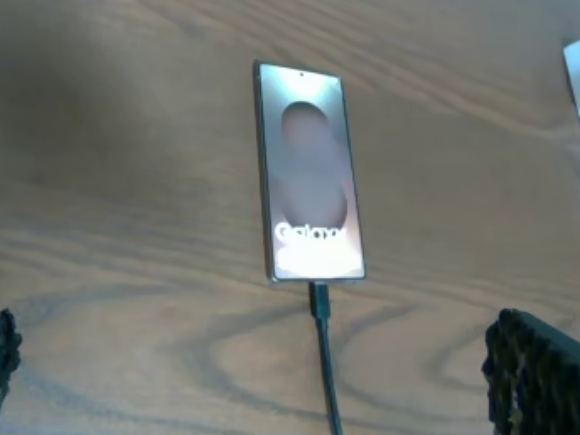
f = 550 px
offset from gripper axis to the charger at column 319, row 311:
1.8 in right, 7.4 in down.
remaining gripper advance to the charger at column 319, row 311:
8.4 in.
